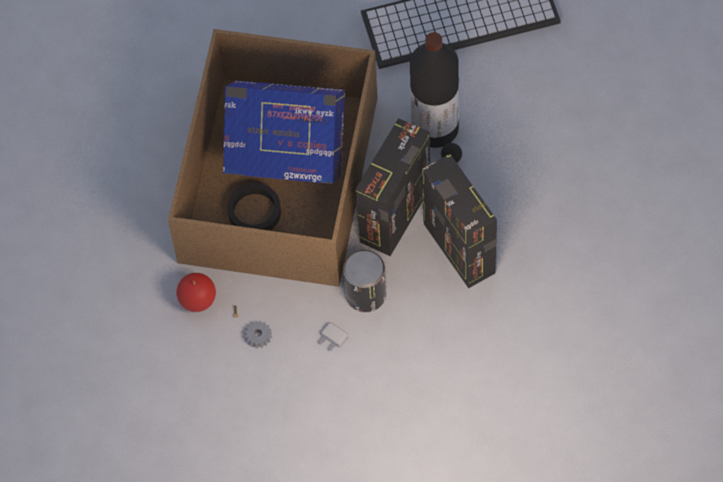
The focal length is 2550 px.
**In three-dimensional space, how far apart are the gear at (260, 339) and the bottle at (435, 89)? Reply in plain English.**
Looks like 1.8 ft.

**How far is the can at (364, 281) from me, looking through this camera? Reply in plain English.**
About 14.7 ft from the camera.

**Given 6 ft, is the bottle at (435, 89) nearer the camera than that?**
no

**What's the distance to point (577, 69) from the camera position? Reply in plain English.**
Estimated at 15.7 ft.

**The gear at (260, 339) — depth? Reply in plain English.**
Close to 14.9 ft.

